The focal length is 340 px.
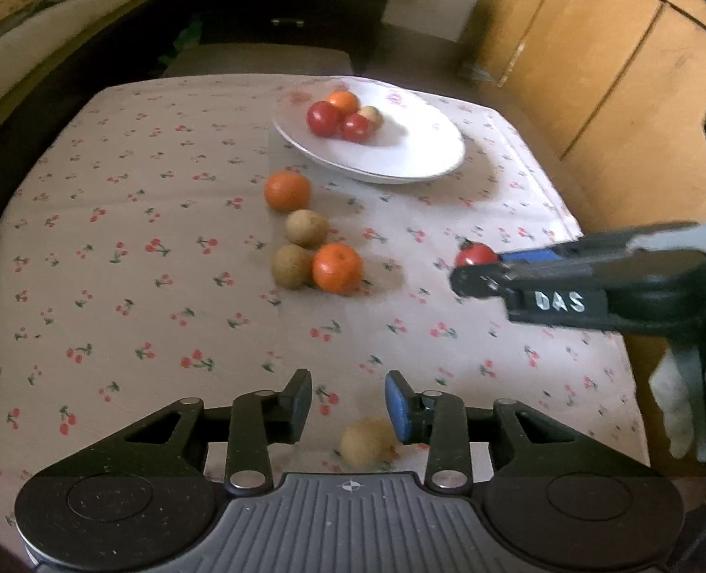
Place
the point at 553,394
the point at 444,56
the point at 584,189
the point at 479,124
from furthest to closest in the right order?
the point at 444,56
the point at 584,189
the point at 479,124
the point at 553,394

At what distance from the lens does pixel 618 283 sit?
0.273 feet

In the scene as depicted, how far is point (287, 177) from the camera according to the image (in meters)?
0.23

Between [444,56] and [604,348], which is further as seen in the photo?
[444,56]

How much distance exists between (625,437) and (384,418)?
0.24m

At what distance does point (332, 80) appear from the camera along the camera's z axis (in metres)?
0.34

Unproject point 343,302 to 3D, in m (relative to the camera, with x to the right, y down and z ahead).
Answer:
(-0.006, 0.011, 0.226)

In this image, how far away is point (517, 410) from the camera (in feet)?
0.29

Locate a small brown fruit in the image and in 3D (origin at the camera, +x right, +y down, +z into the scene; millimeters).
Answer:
[362, 442], at (5, 81, 165)

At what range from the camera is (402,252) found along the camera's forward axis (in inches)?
10.22

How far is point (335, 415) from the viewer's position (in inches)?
7.32

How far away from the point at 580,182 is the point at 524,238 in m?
0.64

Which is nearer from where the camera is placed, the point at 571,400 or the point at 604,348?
the point at 571,400

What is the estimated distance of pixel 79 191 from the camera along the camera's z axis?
21.7cm

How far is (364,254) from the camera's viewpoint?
25.1 centimetres

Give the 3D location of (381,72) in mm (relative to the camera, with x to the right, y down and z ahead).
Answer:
(102, -761, 1038)

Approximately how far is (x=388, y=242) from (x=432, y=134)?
0.16 metres

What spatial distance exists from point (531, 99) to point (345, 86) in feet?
2.79
